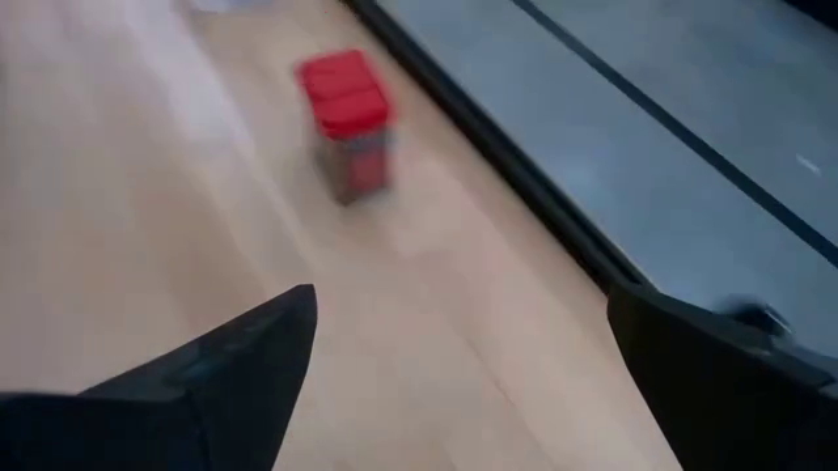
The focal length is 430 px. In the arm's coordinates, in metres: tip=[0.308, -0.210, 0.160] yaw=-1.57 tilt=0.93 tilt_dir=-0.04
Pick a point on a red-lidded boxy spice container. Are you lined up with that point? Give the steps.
Red-lidded boxy spice container: pixel (342, 85)
Going straight down, the gripper lands at: (421, 420)
Gap right in the picture ≈ -0.053 m
Gap up in the picture ≈ 0.169 m
Picture right, in the arm's axes = (cos(yaw), sin(yaw)) = (cos(-1.57), sin(-1.57)) = (0.001, -1.000)
Picture up, in the arm's axes = (-sin(yaw), cos(yaw)) = (1.000, 0.001)
Move = gap right × picture right + gap up × picture up = -0.053 × (0.001, -1.000) + 0.169 × (1.000, 0.001) = (0.169, 0.053) m
New position = tip + move = (0.308, -0.210) + (0.169, 0.053) = (0.477, -0.157) m
Length of the move = √(0.169² + 0.053²) = 0.177 m
Lined up (within 0.02 m)? 0.177 ≥ 0.02, so no
